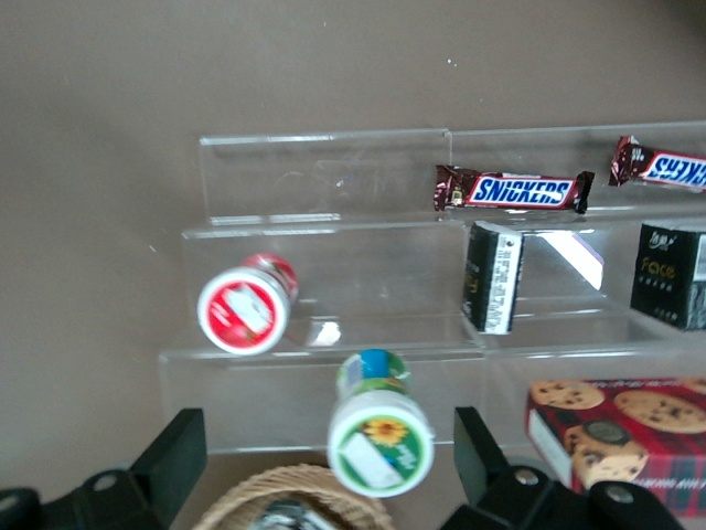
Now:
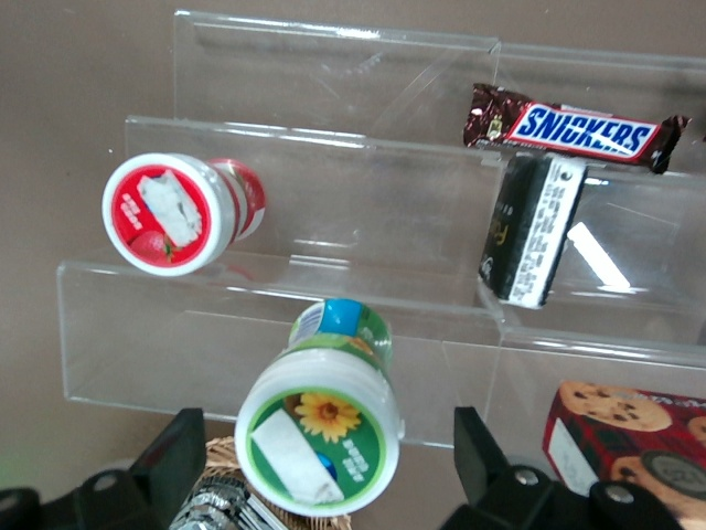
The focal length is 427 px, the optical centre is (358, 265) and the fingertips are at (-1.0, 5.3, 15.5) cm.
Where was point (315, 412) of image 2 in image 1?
[377, 430]
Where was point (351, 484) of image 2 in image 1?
[406, 471]
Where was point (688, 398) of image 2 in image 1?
[617, 380]
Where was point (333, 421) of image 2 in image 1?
[390, 434]
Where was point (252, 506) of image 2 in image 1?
[309, 519]
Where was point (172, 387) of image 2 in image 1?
[255, 431]
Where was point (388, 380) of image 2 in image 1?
[417, 402]
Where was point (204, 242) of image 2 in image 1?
[274, 327]
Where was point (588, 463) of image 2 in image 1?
[555, 436]
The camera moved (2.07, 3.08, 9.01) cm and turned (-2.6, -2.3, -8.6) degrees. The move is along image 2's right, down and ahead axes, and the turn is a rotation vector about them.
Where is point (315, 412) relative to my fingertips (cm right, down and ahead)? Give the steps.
Match in image 1: (377, 430)
Lens distortion: small
Corrected for the turn = (377, 430) rotated by (2.6, 2.3, 8.6) degrees = (371, 411)
Parallax in x = 371 - 315 = 56 px
Pixels from centre = 371 - 358 = 13 px
Depth = (focal length × move right - pixels from centre × move ahead) / parallax = (427 × 2.07 - 13 × 9.01) / 56 = (883.89 - 117.13) / 56 = 766.76 / 56 = 13.7 cm
Right of the camera = (x - centre x) × depth / focal length = (315 - 358) × 13.7 / 427 = -1.4 cm
Down from the camera = (y - centre y) × depth / focal length = (412 - 265) × 13.7 / 427 = 4.7 cm
Offset = (right, down, depth) - fingertips = (-1.4, 4.7, 13.7) - (-1.0, 5.3, 15.5) = (-0.4, -0.6, -1.8) cm
Between the fingers? yes
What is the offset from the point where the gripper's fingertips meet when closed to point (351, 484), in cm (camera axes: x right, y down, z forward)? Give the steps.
Match in image 1: (406, 471)
Lens distortion: small
Corrected for the turn = (406, 471) rotated by (2.6, 2.3, 8.6) degrees = (393, 454)
Parallax in x = 393 - 351 = 42 px
Pixels from centre = 393 - 358 = 35 px
Depth = (focal length × move right - pixels from centre × move ahead) / parallax = (427 × 2.07 - 35 × 9.01) / 42 = (883.89 - 315.35) / 42 = 568.54 / 42 = 13.5 cm
Right of the camera = (x - centre x) × depth / focal length = (351 - 358) × 13.5 / 427 = -0.2 cm
Down from the camera = (y - centre y) × depth / focal length = (484 - 265) × 13.5 / 427 = 6.9 cm
Offset = (right, down, depth) - fingertips = (-0.2, 6.9, 13.5) - (-1.0, 5.3, 15.5) = (0.8, 1.6, -2.0) cm
Between the fingers? maybe
